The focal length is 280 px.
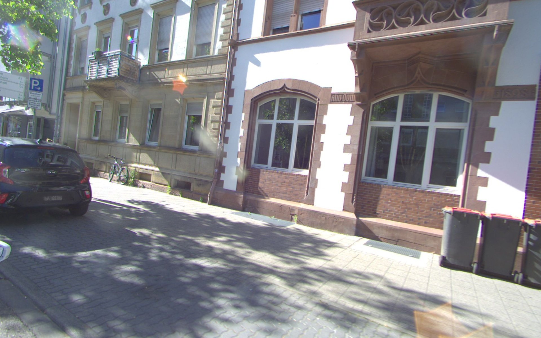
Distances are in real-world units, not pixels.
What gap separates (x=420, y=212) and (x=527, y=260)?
189cm

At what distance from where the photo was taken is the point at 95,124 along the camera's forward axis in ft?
46.6

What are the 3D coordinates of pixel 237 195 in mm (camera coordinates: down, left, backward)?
(573, 1048, -8622)

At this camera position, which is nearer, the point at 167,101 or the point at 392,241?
the point at 392,241

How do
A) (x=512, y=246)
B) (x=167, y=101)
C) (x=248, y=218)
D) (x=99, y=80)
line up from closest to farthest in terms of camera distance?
1. (x=512, y=246)
2. (x=248, y=218)
3. (x=167, y=101)
4. (x=99, y=80)

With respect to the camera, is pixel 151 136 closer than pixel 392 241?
No

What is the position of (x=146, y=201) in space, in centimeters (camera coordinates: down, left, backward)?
(73, 381, -845)

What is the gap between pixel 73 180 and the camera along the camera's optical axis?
557 cm

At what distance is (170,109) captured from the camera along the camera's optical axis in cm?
1062

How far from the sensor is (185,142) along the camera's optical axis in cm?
1046

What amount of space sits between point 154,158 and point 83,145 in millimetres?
5865

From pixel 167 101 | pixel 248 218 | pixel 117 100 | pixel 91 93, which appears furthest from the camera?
pixel 91 93

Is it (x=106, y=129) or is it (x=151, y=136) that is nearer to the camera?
(x=151, y=136)

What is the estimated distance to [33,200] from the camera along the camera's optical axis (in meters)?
4.92

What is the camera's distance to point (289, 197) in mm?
7905

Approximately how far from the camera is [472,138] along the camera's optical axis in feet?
18.6

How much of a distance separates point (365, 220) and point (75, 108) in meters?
16.6

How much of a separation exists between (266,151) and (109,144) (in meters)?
7.37

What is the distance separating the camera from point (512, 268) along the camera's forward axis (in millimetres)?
4672

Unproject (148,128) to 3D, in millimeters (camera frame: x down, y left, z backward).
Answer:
(-1929, 5181, -11670)

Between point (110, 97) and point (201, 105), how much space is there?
586cm

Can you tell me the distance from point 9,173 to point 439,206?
26.7 ft

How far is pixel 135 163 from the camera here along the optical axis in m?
11.7
